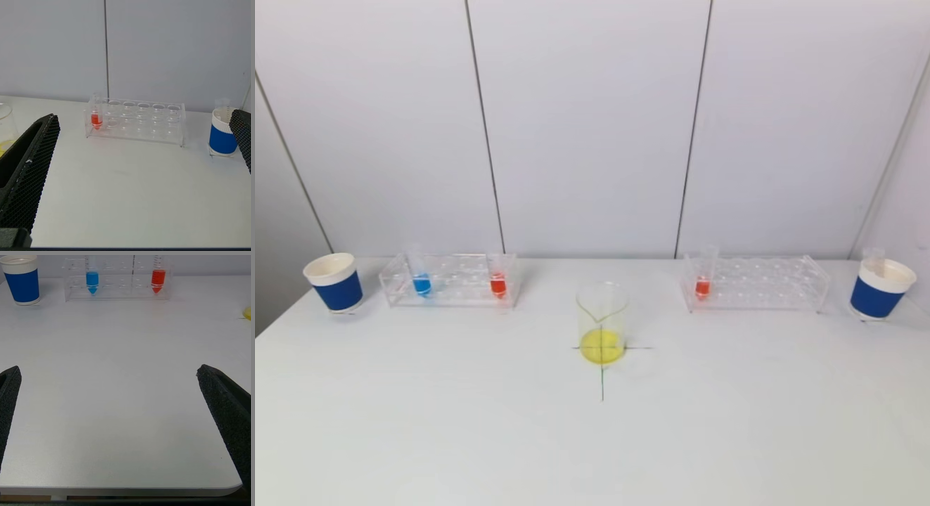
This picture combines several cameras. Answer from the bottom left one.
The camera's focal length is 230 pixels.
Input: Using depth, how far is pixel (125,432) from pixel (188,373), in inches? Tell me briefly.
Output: distance from pixel (125,432) to pixel (188,373) is roughly 5.4 inches
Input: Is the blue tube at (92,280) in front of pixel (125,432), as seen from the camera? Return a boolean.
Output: false
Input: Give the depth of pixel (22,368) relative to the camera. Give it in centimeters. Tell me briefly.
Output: Pixel (22,368) has a depth from the camera of 31.8 centimeters.
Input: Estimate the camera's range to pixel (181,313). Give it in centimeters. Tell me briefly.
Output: Pixel (181,313) sits 47.8 centimeters from the camera.
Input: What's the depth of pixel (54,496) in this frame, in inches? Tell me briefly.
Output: The camera is separated from pixel (54,496) by 8.0 inches.
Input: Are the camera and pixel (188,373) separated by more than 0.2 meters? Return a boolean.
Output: true
